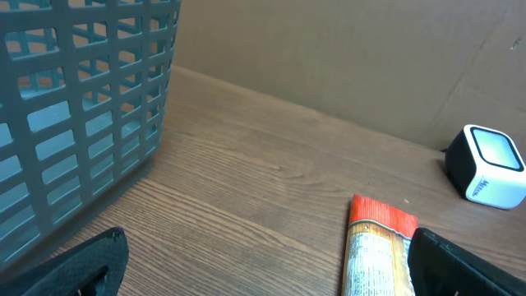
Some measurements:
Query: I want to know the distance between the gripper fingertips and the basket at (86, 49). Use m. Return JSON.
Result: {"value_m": 0.170}
